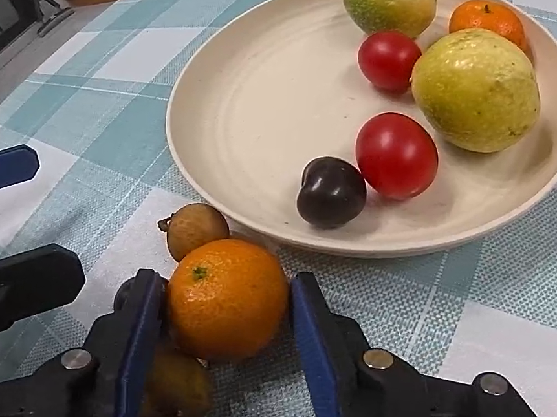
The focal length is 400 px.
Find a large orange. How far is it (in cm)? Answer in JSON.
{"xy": [229, 288], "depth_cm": 11.0}
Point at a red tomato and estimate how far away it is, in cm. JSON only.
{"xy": [394, 150], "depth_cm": 12.3}
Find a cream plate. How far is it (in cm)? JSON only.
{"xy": [272, 95], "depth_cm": 20.7}
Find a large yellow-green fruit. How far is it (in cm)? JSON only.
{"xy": [473, 83], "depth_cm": 11.1}
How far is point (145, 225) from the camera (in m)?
0.184
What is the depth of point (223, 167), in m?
0.180
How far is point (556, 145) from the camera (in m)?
0.114
